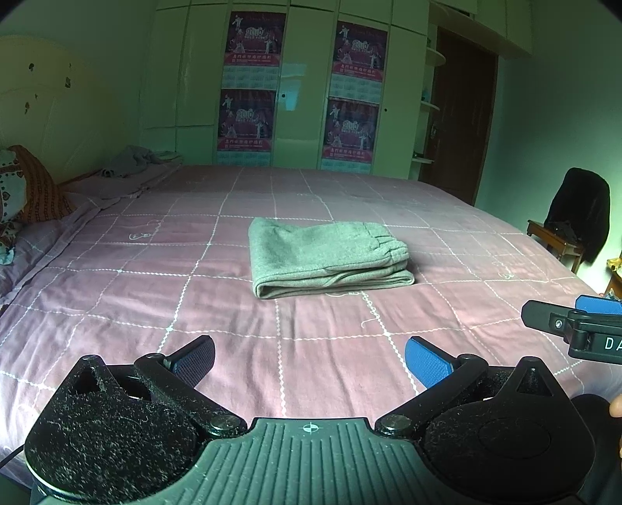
* **larger camera distance point (x=235, y=392) or the pink checked sheet seen at (x=156, y=303):** The pink checked sheet seen at (x=156, y=303).
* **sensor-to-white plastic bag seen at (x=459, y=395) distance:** Can't see any white plastic bag.
